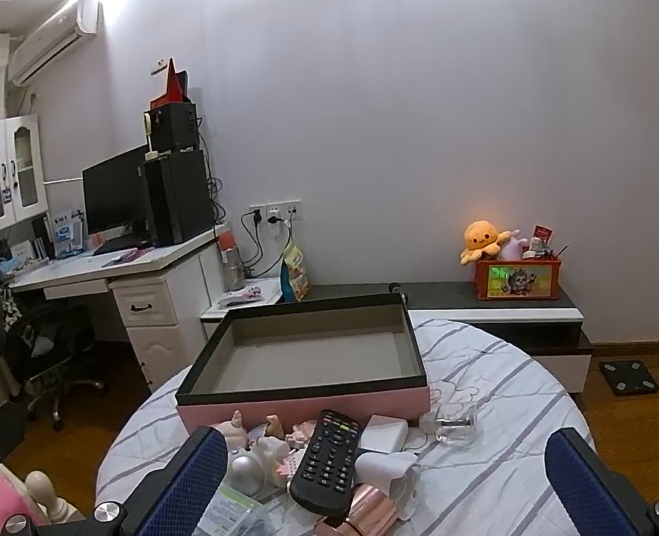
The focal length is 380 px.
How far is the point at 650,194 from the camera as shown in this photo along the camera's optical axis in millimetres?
1227

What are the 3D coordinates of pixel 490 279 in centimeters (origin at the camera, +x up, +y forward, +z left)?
(-3.4, 133.2, -59.6)

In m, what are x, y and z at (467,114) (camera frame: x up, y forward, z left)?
(0.635, 1.375, -0.526)

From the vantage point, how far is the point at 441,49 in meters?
1.32

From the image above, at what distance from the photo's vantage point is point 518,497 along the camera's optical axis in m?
0.25

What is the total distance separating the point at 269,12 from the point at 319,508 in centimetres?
181.8

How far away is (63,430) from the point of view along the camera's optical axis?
1484 mm

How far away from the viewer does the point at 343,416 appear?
1.194 ft

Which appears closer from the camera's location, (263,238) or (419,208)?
(419,208)

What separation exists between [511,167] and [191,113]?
1.36 m

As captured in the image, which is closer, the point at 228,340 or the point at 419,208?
the point at 228,340

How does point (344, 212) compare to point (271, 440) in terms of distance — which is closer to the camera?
point (271, 440)

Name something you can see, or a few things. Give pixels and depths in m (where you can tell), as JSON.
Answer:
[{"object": "rose-gold cylinder", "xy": [357, 524], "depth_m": 0.228}, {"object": "black remote", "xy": [327, 459], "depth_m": 0.282}, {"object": "white adapter", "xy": [385, 433], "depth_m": 0.342}, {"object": "clear glass knob", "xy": [447, 425]}]

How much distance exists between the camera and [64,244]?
2.02 m

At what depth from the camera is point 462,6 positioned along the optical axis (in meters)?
1.24

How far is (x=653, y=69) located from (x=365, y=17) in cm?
128.7

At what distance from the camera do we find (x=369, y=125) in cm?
148.8

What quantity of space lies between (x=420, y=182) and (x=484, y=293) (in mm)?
518
